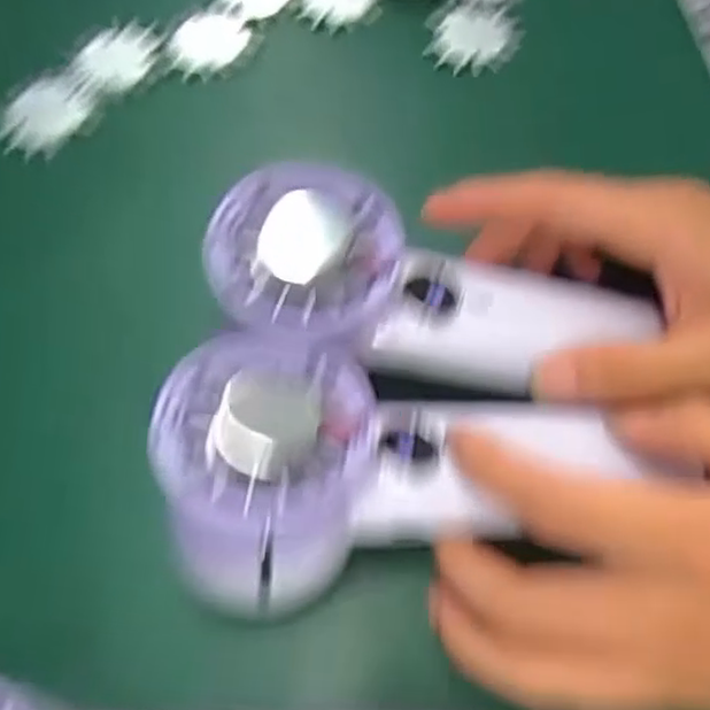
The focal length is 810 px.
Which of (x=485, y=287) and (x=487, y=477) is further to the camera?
(x=485, y=287)

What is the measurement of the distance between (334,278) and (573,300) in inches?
3.50

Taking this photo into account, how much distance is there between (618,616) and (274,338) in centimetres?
13.4

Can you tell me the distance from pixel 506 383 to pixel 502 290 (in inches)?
1.33

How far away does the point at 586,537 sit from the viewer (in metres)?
0.227

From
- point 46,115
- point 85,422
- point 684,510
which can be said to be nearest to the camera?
point 684,510

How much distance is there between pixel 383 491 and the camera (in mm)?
255

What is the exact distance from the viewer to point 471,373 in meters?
0.288

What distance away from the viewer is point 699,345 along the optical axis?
0.855 feet

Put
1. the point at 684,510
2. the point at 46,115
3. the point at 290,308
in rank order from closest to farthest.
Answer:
the point at 684,510 < the point at 290,308 < the point at 46,115

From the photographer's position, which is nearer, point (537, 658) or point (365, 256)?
point (537, 658)

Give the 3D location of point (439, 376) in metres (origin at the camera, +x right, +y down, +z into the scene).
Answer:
(0.031, 0.008, 0.290)

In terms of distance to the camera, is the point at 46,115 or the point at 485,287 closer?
the point at 485,287

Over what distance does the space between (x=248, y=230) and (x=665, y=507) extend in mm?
161

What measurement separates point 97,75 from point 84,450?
0.645 feet

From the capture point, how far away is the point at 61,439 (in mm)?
457

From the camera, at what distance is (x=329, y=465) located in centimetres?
24.3

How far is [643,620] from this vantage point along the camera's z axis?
222 millimetres

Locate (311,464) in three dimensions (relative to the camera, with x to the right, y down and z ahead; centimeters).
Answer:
(-1.2, 3.2, 24.1)

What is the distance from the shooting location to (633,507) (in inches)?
8.70

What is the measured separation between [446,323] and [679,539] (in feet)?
0.358

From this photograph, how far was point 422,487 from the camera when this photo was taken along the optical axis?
10.02 inches

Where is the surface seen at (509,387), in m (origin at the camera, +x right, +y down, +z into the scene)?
(0.056, 0.012, 0.288)
